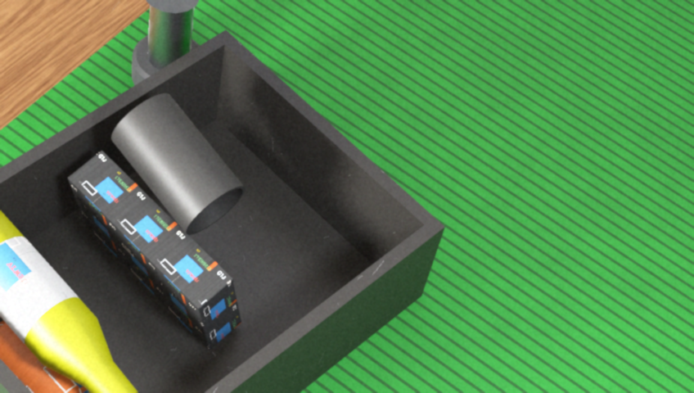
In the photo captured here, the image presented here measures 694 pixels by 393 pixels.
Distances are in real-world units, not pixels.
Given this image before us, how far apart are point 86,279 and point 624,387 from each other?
0.523m

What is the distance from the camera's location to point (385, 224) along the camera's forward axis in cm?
143.7

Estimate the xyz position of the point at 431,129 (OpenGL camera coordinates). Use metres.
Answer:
(0.089, 0.070, -1.608)

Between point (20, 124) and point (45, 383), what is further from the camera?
point (20, 124)

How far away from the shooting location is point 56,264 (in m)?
1.444

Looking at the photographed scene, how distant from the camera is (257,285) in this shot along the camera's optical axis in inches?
57.55

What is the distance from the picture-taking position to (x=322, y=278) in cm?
147.7

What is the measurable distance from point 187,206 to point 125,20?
126.9 centimetres

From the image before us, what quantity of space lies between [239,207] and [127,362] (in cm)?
20.6

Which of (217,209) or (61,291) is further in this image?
(217,209)

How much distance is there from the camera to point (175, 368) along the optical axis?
1.398 metres

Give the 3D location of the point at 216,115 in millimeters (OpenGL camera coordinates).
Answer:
(-134, 83, -1568)

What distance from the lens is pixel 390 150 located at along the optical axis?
1.584 metres

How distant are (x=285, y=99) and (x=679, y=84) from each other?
19.51 inches

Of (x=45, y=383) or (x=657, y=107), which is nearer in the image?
(x=45, y=383)

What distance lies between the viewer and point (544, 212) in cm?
156.5

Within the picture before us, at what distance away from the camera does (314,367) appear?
1.384m
